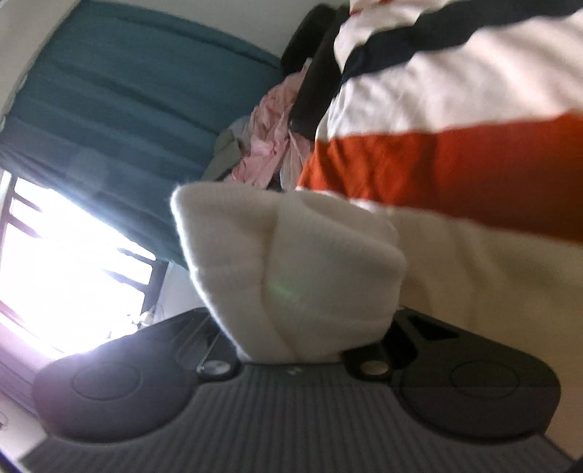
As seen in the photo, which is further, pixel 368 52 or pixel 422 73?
pixel 368 52

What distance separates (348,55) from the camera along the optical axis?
407 mm

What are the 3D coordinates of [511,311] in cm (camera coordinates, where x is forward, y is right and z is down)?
(11.9, 12.6, 5.0)

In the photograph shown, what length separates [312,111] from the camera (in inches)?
35.31

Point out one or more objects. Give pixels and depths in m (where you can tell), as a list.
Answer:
- blue curtain [127, 91]: 1.220 m
- white ribbed hem [291, 255]

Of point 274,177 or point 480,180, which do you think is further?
point 274,177

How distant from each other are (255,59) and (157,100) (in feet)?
2.16

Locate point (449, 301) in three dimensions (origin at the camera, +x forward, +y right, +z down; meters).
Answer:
(0.160, 0.103, 0.050)

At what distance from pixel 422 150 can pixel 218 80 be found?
154.8cm

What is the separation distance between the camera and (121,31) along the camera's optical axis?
1.13 metres

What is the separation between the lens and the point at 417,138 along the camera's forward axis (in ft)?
0.79

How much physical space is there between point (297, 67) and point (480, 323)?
1.61 metres

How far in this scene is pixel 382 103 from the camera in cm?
30.5

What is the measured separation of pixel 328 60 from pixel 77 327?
2.17 m

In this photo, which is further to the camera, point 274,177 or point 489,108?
point 274,177

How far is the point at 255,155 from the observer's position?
1.08 meters

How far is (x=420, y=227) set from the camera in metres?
0.21

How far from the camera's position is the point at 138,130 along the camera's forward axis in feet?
4.17
